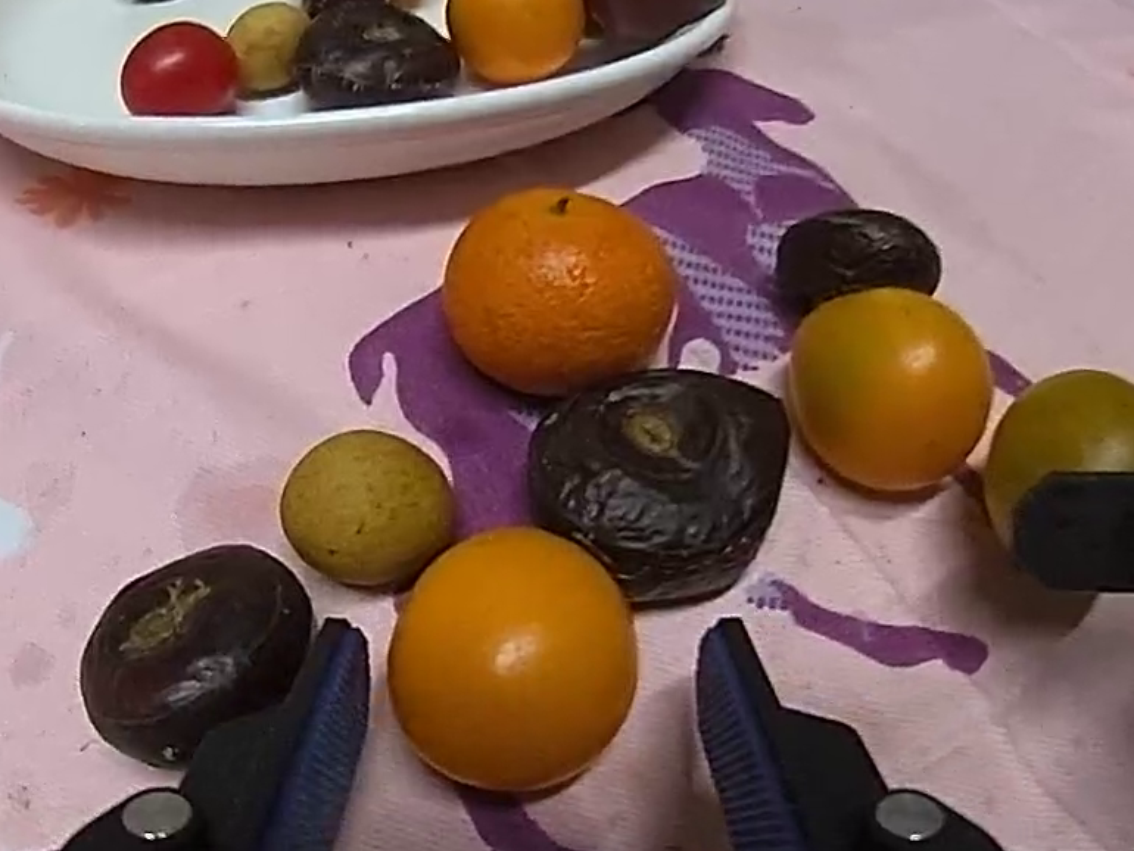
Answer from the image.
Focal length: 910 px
In the wrist camera image, does the pink cloth at (x=1056, y=143) need to be moved right or left to be at the small orange at (x=510, y=658)? -> Left
Answer farther or closer: relative to the camera, which way must the small orange at (x=510, y=658) move to reach the pink cloth at (x=1056, y=143)? -> Farther
In the image, does the pink cloth at (x=1056, y=143) appear up or down from the small orange at (x=510, y=658)? -> Up
